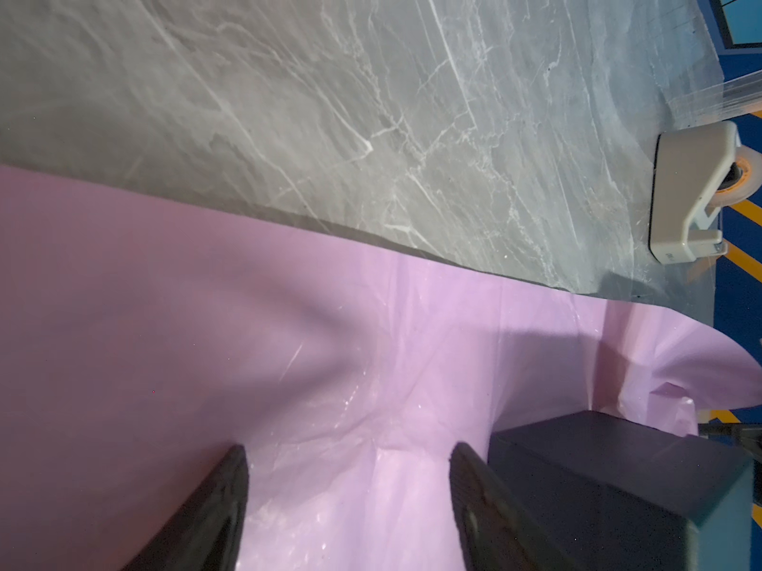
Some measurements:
What depth does the camera see the paper at column 128, row 331 at?

82mm

Shift needed to aim at the paper at column 128, row 331, excluding any forward motion?

left: 56mm, then up: 40mm

